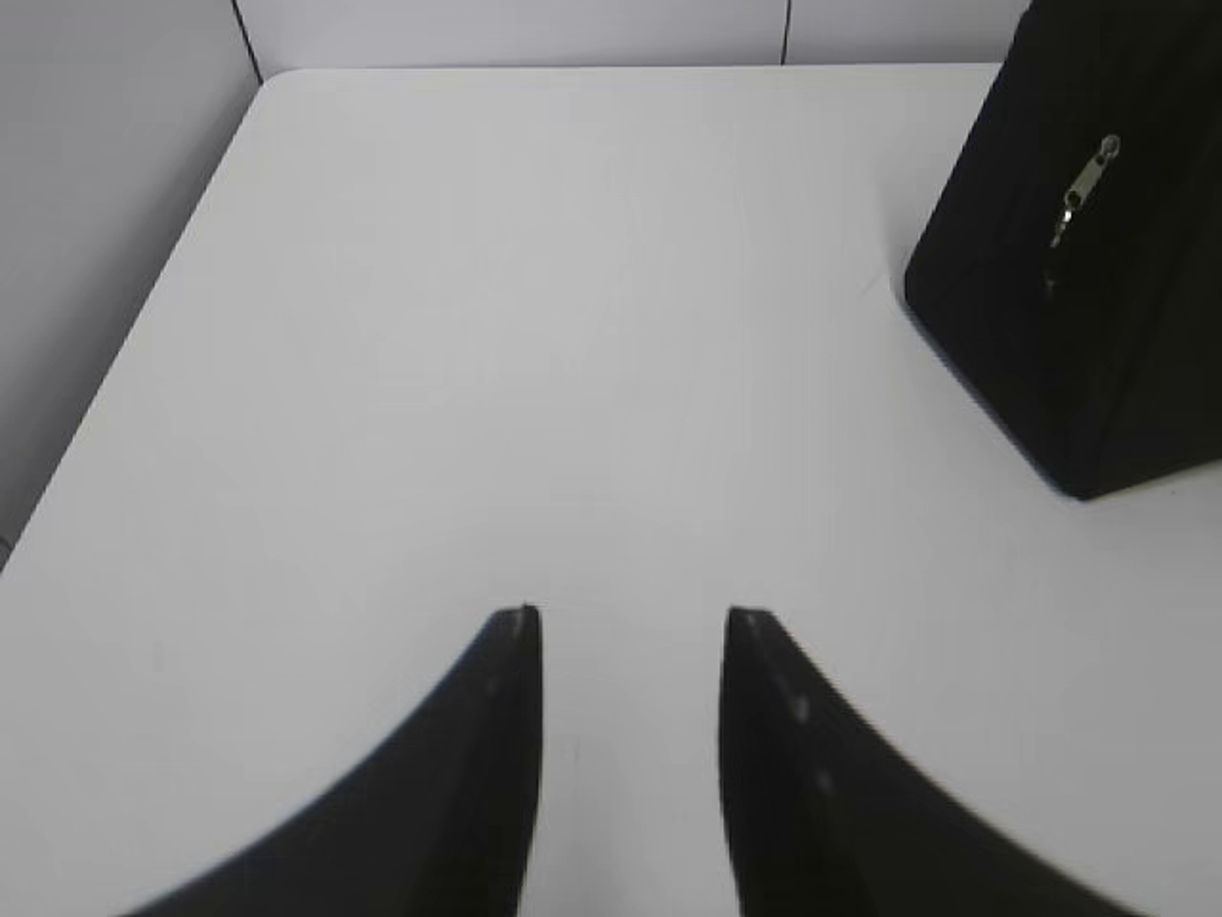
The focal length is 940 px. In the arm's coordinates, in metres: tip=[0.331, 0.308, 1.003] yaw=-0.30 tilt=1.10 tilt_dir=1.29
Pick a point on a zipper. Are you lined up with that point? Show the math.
Zipper: at (1085, 186)
Spot straight below the gripper: below the picture
Offset right in the picture ≈ 0.173 m
Offset up in the picture ≈ 0.255 m
Picture right, in the arm's axes = (cos(yaw), sin(yaw)) = (cos(-0.30), sin(-0.30)) = (0.955, -0.296)
Picture up, in the arm's axes = (-sin(yaw), cos(yaw)) = (0.296, 0.955)
Move = offset right * picture right + offset up * picture up = 0.173 * (0.955, -0.296) + 0.255 * (0.296, 0.955) = (0.241, 0.192) m
New position = tip + move = (0.331, 0.308) + (0.241, 0.192) = (0.572, 0.500) m
Distance to move = sqrt(0.241^2 + 0.192^2) = 0.308 m
Lined up (within 0.02 m)? 0.308 >= 0.02, so no
